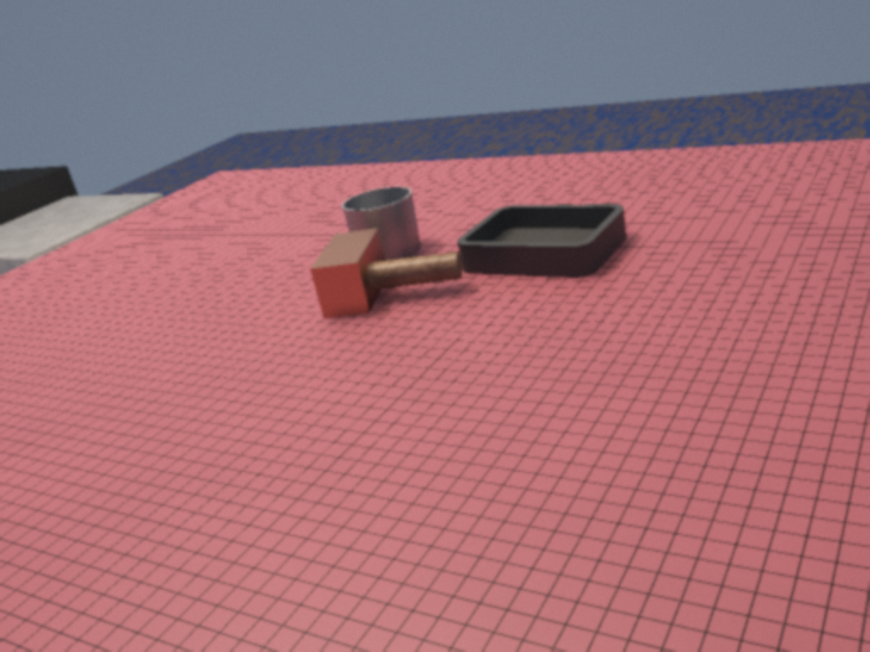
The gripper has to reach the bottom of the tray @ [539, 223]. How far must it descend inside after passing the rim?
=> 2 centimetres
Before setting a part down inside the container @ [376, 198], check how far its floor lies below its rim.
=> 4 centimetres
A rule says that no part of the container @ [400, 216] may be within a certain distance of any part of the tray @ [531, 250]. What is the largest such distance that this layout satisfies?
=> 6 centimetres
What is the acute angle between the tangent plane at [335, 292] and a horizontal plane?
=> 90°
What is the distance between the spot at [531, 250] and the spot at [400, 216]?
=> 13 centimetres
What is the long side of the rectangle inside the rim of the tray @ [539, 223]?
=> 9 centimetres
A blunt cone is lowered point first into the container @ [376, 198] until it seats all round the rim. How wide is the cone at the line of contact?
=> 5 centimetres
